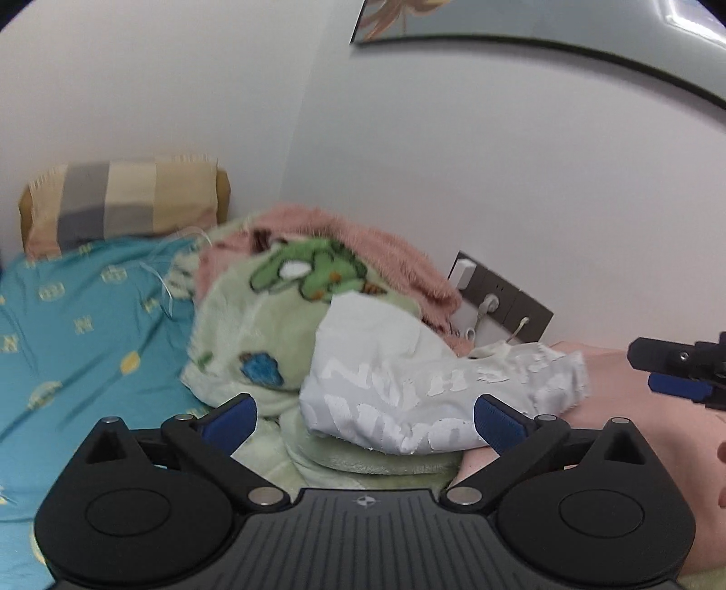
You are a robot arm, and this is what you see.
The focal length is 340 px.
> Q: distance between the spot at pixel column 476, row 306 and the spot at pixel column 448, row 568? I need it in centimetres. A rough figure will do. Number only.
71
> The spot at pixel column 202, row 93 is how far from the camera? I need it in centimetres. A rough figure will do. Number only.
94
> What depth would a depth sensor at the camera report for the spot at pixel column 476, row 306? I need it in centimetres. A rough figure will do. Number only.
71
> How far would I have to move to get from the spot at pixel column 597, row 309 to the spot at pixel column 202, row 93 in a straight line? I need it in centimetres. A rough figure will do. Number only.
138
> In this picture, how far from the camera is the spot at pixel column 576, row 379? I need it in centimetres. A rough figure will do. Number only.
26
